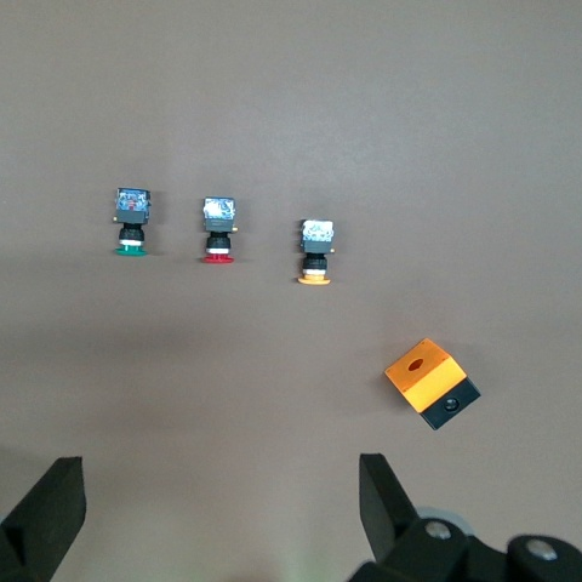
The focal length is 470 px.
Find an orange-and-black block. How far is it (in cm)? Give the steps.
Position in the image: (432, 381)
Edges: (408, 353), (457, 412)
Size in pixels = √((457 - 408)² + (412 - 353)²) = 77 px
True size ≈ 9.1 cm
Depth = focal length · true size / size in pixels = 470 · 9.1 / 77 = 55.5 cm
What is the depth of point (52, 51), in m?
0.530
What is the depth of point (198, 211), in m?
0.572
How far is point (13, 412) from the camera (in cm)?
61.9
